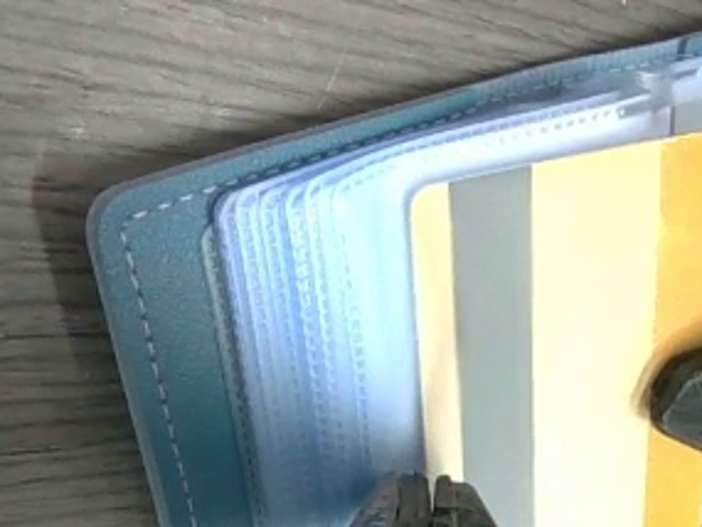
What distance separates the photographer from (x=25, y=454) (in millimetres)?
121

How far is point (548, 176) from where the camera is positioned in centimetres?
13.9

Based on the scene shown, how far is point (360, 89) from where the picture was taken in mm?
133

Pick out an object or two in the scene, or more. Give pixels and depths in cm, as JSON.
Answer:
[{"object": "tan-gold credit card", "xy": [580, 355], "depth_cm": 15.2}, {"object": "blue cover", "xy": [161, 355], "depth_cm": 12.0}]

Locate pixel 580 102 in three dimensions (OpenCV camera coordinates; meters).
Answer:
(0.033, -0.023, 0.140)

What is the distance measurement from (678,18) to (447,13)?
0.162 feet

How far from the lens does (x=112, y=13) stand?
0.113 meters

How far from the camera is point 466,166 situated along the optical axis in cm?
13.4

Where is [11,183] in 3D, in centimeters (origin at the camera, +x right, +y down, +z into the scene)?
(-3.7, -0.8, 11.2)

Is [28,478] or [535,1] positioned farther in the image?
[535,1]

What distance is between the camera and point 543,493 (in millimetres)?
159

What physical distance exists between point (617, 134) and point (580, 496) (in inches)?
2.46

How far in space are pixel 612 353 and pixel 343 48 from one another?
65 mm

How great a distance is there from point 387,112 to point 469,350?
37 mm

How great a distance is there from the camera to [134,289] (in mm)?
117

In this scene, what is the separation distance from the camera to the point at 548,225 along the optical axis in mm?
142

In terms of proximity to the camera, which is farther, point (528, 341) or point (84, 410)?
point (528, 341)
